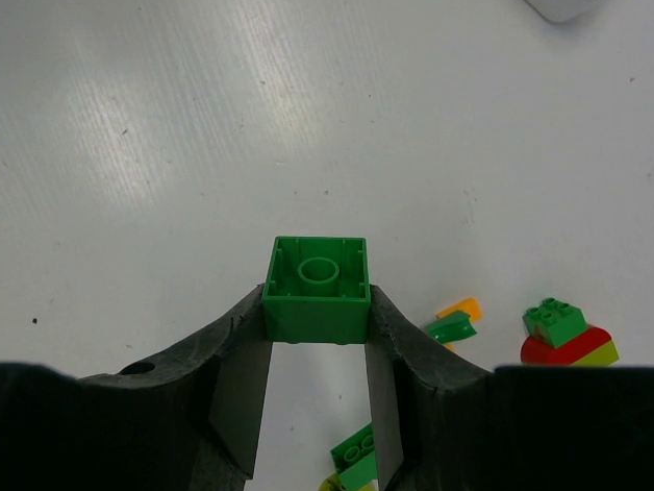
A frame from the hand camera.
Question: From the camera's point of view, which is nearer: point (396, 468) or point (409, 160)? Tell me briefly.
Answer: Going with point (396, 468).

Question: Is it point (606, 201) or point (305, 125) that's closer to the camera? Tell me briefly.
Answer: That would be point (305, 125).

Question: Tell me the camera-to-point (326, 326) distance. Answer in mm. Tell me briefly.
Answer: 124 mm or so.

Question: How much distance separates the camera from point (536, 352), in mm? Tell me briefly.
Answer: Close to 326 mm.

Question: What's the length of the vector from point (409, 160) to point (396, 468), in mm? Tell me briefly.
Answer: Somewhere around 260 mm.

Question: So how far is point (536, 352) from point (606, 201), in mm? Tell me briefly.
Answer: 140 mm

